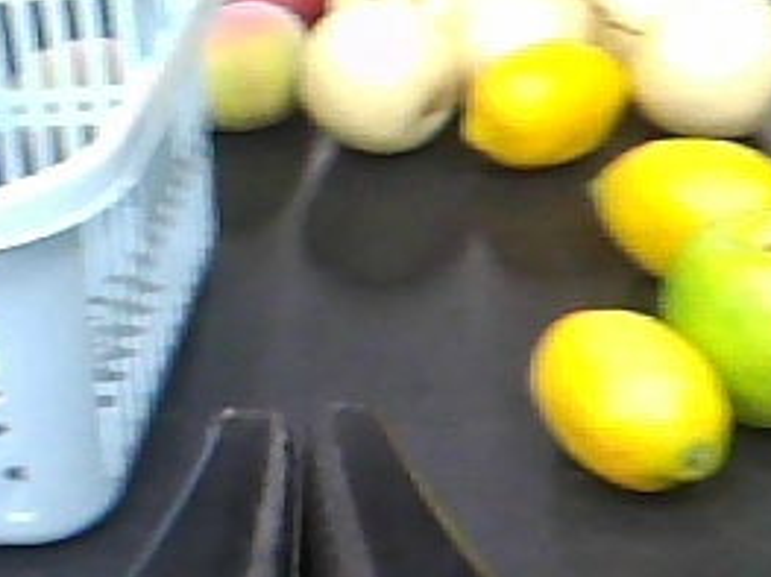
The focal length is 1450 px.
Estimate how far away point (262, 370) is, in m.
0.62
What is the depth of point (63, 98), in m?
0.71
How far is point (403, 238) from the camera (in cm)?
70.7
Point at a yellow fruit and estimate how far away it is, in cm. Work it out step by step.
Pixel: (634, 405)
Endpoints: (553, 322), (706, 476)
Apparent size = sqrt((706 - 553)**2 + (476 - 322)**2) = 217 px
Real size ~ 7.8 cm
Depth = focal length * real size / apparent size = 1450 * 7.8 / 217 = 52.1 cm
